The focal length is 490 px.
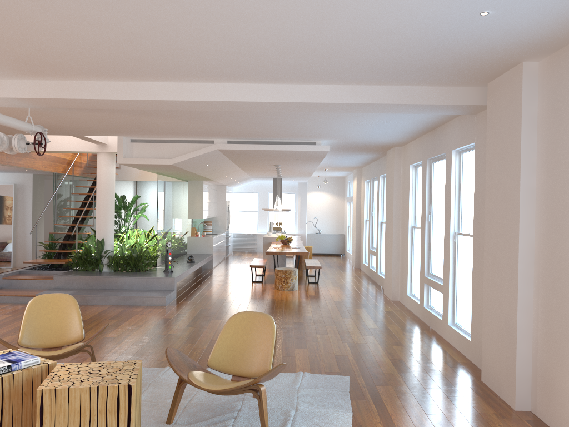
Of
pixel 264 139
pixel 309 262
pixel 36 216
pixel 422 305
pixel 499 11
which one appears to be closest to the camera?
pixel 499 11

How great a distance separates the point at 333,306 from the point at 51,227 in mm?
9163

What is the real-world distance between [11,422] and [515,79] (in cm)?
446

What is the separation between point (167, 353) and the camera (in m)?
3.61

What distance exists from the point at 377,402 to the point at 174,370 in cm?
172

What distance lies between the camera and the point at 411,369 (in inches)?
195

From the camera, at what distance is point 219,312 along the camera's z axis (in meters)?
7.45

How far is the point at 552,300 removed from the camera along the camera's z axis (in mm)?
3677

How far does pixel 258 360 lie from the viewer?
3.82 meters

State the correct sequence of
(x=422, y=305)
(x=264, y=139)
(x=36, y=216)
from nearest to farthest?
(x=422, y=305) < (x=264, y=139) < (x=36, y=216)

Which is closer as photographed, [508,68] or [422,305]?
[508,68]

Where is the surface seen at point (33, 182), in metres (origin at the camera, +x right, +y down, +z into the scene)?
(-6.30, -0.77, 12.35)

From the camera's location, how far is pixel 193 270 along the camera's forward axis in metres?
10.1

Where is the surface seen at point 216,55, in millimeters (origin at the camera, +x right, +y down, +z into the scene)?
(-537, -1252, 3918)

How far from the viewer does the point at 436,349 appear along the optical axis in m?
5.68

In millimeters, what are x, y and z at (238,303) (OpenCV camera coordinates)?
(-759, 1495, 8158)

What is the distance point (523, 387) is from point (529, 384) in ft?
0.18

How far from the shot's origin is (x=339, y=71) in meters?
4.30

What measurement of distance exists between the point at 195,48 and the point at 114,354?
132 inches

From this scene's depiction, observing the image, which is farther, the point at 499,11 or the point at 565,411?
the point at 565,411

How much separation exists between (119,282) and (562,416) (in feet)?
22.7

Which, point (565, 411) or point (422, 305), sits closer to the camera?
point (565, 411)

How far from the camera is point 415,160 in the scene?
25.2ft
